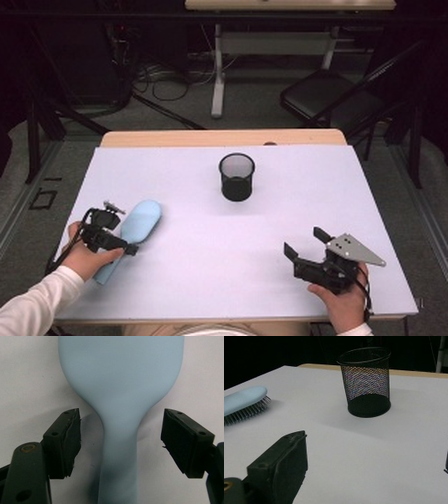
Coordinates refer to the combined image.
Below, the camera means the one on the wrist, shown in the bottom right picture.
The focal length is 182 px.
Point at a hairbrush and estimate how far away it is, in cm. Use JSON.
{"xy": [234, 402], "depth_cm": 34.8}
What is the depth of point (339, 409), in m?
0.357
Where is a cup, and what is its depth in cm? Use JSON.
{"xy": [365, 380], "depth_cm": 28.3}
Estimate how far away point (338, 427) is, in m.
0.309
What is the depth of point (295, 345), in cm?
148.3
